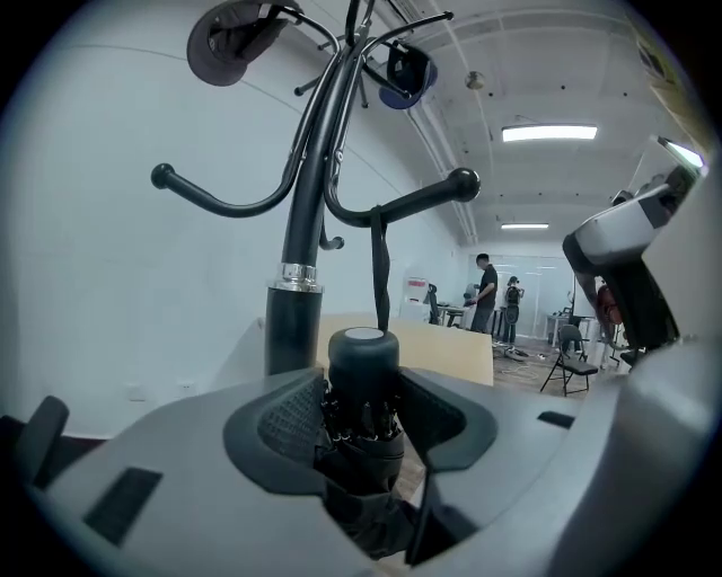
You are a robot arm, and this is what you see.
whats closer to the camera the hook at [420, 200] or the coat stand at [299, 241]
Between the hook at [420, 200] and the coat stand at [299, 241], the one more in the foreground is the hook.
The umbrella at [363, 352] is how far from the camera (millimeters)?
The umbrella at [363, 352] is at a depth of 96 mm.
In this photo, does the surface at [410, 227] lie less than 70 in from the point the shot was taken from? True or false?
false
